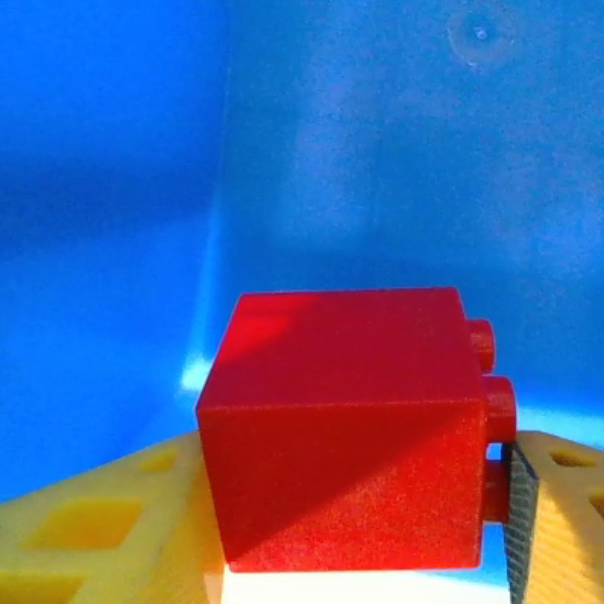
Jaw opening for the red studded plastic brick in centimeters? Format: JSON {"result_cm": 4.2}
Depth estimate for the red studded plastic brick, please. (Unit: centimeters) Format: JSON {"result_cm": 7.5}
